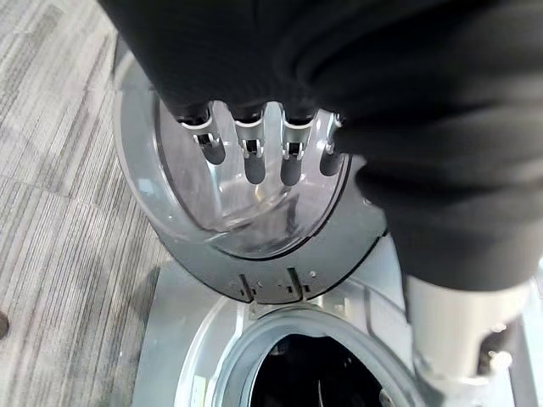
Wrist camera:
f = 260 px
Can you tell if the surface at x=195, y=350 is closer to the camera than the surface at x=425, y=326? no
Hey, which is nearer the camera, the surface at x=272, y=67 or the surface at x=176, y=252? The closer one is the surface at x=272, y=67.
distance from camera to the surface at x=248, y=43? Roughly 6.0 centimetres from the viewpoint.
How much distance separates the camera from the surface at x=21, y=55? About 47.1 centimetres.
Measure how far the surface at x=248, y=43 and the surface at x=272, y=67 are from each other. ~0.8 centimetres
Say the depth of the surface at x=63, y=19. The depth is 53.8 centimetres.
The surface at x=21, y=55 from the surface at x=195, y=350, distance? About 61.7 centimetres, straight-line.
